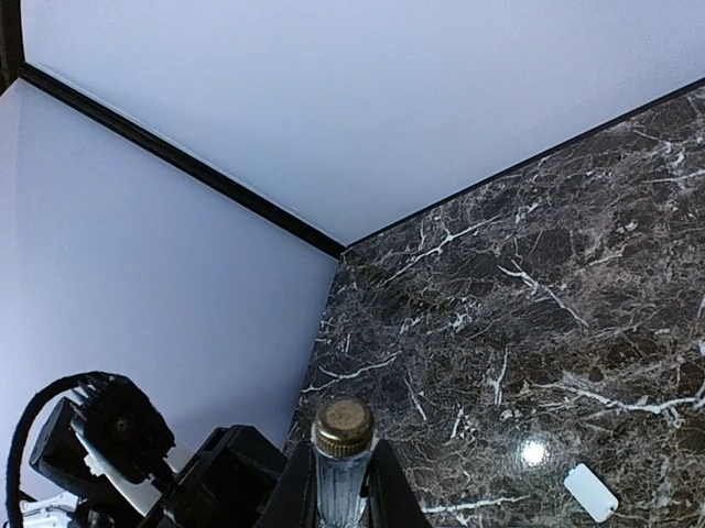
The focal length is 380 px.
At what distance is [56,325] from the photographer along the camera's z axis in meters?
0.566

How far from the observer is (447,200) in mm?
666

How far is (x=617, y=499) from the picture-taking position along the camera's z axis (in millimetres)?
224

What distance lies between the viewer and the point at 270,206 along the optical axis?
2.908 ft

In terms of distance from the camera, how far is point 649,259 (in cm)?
30.5

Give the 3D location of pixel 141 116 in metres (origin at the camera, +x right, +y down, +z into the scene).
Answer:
(-0.439, -0.327, 0.705)

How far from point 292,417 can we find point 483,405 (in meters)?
0.462

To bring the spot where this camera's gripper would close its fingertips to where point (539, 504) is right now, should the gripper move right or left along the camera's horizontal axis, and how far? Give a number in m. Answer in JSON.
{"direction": "right", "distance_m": 0.193}

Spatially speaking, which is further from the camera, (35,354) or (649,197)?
(35,354)

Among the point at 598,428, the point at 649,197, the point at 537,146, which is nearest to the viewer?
the point at 598,428

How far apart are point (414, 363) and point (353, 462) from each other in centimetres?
48.7

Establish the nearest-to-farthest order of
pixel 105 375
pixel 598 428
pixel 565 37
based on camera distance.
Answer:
pixel 105 375 → pixel 598 428 → pixel 565 37

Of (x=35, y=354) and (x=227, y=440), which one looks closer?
(x=227, y=440)

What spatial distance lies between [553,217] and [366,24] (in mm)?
360

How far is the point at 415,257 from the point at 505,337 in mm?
266

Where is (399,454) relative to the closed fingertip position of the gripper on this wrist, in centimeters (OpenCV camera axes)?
(7.8, 20.8, 37.6)

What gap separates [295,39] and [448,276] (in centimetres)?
42.9

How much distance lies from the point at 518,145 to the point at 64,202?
0.856 metres

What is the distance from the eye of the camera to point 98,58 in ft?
1.866

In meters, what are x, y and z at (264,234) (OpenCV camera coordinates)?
(-0.184, -0.072, 0.888)

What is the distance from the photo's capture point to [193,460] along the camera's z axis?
0.191 meters

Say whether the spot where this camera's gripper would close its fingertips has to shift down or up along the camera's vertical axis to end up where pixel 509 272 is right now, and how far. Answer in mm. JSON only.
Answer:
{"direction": "up", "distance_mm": 42}

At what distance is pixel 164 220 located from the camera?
751 mm

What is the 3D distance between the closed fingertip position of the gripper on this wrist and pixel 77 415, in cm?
12.4

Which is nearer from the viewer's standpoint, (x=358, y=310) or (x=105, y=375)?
(x=105, y=375)

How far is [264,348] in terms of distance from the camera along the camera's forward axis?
2.639 feet

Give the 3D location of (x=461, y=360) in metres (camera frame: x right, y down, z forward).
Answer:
(0.157, 0.125, 0.470)
